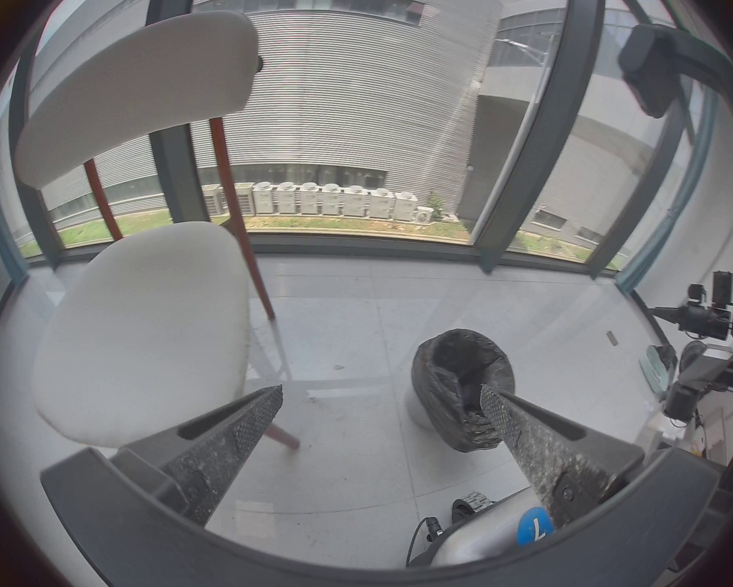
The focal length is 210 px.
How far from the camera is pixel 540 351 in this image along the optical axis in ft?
2.528

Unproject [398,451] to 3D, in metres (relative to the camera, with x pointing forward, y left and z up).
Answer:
(0.493, -0.084, -0.431)

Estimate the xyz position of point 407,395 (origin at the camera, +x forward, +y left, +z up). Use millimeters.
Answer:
(603, -122, -314)

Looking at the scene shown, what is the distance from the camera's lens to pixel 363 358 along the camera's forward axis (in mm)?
666

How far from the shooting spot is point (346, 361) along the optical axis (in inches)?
25.70

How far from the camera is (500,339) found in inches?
31.12

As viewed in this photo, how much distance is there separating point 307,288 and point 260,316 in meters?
0.213

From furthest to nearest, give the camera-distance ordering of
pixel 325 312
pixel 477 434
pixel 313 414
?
pixel 325 312
pixel 313 414
pixel 477 434

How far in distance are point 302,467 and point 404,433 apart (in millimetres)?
288

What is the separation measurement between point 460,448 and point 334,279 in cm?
72.3

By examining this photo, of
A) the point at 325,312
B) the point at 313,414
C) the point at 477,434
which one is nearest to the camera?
the point at 477,434

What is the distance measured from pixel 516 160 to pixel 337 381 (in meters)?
1.208

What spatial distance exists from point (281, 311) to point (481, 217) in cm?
108.3

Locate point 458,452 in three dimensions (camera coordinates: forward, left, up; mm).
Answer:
(496, -264, -466)

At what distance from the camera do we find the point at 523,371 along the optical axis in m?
0.695

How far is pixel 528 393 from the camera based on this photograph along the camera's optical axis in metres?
0.633

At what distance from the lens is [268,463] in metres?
0.424

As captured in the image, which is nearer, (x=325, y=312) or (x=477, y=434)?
(x=477, y=434)

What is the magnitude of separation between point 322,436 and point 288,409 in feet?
0.397

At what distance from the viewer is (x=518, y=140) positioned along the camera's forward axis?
27.09 inches

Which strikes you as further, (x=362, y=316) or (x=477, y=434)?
(x=362, y=316)

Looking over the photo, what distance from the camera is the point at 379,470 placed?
454mm
